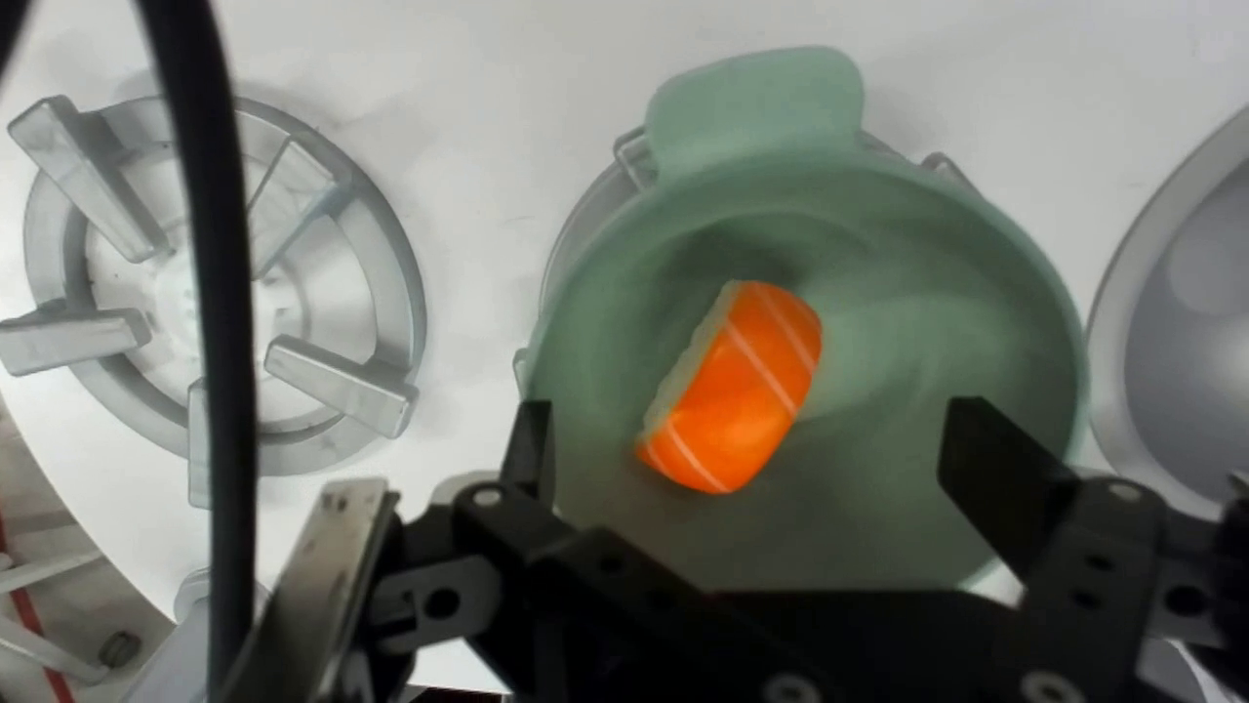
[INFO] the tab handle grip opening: 0.6 inches.
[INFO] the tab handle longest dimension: 1.5 inches.
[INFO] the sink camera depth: 8.6 inches.
